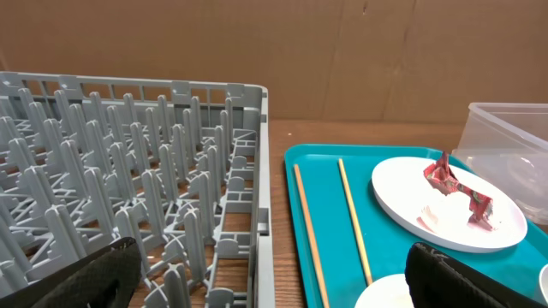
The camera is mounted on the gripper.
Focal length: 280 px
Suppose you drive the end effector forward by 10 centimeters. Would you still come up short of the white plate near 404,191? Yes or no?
Yes.
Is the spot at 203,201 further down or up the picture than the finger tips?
Up.
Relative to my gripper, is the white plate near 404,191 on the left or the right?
Right.
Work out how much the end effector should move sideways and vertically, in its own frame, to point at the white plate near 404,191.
Right 18.8 centimeters and down 15.1 centimeters.
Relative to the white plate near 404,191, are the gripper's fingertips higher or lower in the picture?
Lower.
